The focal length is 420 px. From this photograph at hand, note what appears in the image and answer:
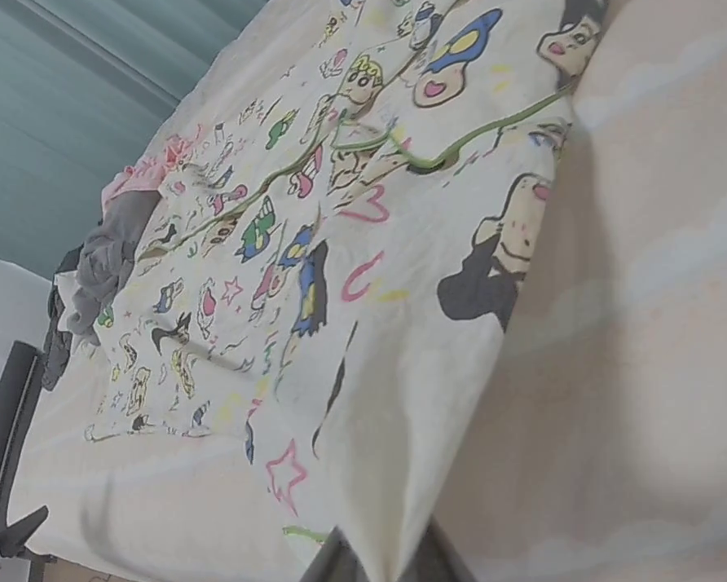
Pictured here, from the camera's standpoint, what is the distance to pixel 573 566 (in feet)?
0.35

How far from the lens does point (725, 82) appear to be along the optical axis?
0.368ft

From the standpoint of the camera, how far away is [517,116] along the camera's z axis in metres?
0.15

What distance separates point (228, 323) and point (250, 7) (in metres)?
1.60

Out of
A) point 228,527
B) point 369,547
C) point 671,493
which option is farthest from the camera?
point 228,527

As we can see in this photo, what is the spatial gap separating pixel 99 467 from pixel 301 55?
1.807ft

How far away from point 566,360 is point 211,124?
2.487ft

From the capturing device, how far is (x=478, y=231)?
0.371 feet

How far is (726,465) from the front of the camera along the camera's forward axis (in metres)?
0.08

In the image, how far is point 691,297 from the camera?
0.333 feet

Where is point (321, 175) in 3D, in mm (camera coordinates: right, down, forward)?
(-28, -78, 279)

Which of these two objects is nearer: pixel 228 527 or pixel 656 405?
pixel 656 405

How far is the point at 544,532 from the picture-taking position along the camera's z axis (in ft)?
0.36

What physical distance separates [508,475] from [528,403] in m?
0.02

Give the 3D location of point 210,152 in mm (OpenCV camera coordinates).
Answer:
(-221, -200, 575)

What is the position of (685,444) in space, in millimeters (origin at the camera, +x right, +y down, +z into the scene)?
(86, 41, 91)

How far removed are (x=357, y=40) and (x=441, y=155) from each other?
21.9 cm

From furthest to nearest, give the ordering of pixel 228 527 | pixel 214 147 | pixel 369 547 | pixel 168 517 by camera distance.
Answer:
pixel 214 147 → pixel 168 517 → pixel 228 527 → pixel 369 547

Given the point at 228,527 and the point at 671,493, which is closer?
the point at 671,493

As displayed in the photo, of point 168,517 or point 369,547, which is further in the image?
point 168,517

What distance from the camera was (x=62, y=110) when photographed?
156.7cm

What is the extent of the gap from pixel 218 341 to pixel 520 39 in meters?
0.26

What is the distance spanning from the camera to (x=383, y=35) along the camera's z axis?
0.989 feet
